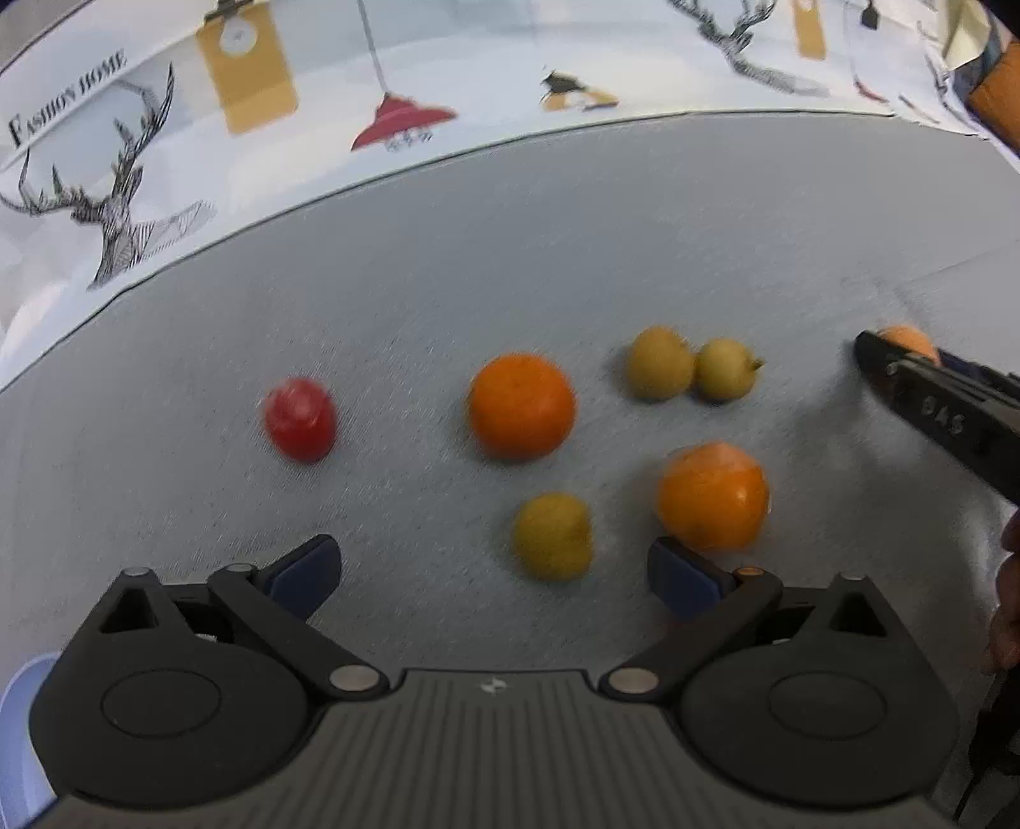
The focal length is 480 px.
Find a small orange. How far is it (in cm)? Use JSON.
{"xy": [522, 407], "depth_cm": 15.8}
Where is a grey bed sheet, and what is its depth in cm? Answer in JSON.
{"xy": [788, 234], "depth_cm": 22.6}
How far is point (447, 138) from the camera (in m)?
0.285
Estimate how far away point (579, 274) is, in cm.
21.6
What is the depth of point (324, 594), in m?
0.123
